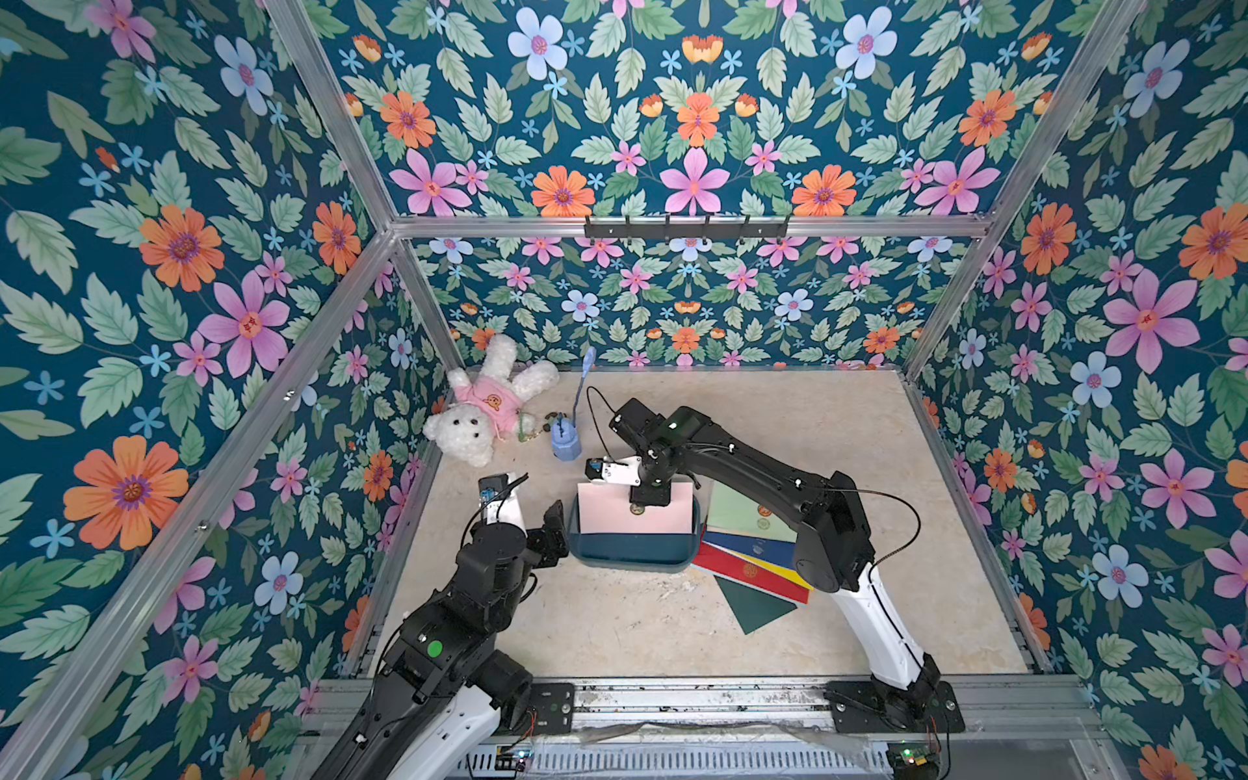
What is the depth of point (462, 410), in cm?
101.1
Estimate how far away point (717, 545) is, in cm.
91.6
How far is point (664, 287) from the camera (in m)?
1.083
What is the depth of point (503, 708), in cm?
63.6
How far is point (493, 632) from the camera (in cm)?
51.4
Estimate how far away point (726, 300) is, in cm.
110.6
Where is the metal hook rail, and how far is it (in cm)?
(706, 230), 93.2 cm
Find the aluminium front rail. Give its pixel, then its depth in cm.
(617, 722), 74.5 cm
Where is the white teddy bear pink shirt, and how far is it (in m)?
(487, 409), 1.042 m
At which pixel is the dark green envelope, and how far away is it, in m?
(751, 608), 0.856 m
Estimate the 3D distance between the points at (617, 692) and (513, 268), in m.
0.850
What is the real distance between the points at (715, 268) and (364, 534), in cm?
88.7
